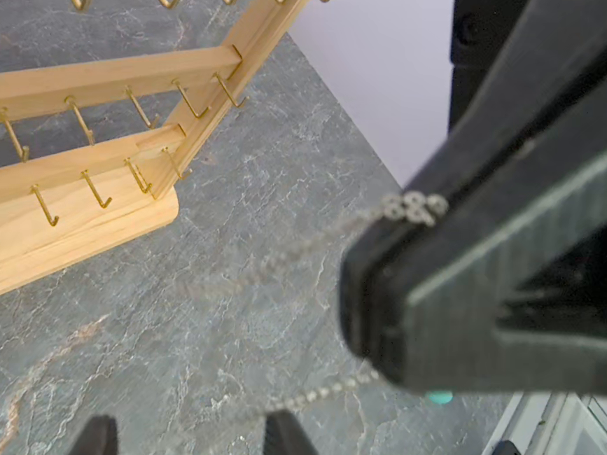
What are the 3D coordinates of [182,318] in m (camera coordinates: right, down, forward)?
(-0.111, 0.076, 0.424)

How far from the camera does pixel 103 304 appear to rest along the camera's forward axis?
37.9 cm

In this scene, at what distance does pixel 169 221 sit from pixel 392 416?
290mm

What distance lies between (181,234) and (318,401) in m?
0.191

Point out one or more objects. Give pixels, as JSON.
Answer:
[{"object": "thin silver chain necklace", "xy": [414, 208]}]

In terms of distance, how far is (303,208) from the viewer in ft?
1.973

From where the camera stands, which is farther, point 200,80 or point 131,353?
point 131,353

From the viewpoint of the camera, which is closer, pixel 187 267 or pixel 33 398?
pixel 33 398

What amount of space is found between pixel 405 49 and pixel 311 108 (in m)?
0.170

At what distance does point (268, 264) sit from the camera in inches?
20.12

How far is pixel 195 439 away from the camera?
38.5 cm

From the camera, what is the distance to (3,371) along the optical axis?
1.012ft

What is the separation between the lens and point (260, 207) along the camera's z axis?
0.552 meters

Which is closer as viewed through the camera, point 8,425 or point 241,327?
point 8,425

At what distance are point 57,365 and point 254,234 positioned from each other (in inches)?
9.80

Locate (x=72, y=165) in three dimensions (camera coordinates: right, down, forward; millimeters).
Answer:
(-169, -42, 315)

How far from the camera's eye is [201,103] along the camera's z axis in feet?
1.217

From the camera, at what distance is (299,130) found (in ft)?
2.212
